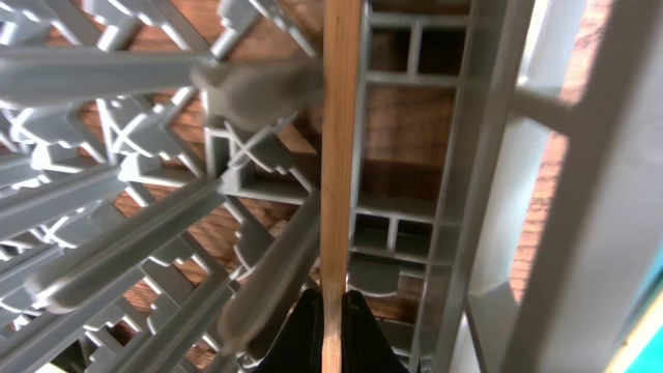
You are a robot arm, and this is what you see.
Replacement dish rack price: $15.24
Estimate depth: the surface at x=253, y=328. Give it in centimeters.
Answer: 7.7 cm from the camera.
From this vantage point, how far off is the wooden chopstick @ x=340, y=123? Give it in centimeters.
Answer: 7.6 cm from the camera.
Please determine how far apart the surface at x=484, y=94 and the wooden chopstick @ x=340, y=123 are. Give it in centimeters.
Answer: Roughly 4.0 cm in a straight line.
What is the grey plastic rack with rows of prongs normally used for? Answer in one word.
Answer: Drying
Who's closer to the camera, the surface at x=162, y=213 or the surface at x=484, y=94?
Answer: Closer: the surface at x=484, y=94
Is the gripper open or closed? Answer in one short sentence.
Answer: The gripper is closed, or nearly so, around a thin stick.
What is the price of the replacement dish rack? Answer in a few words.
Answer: $15.24
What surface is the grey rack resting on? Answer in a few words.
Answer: A brown, wood-like surface
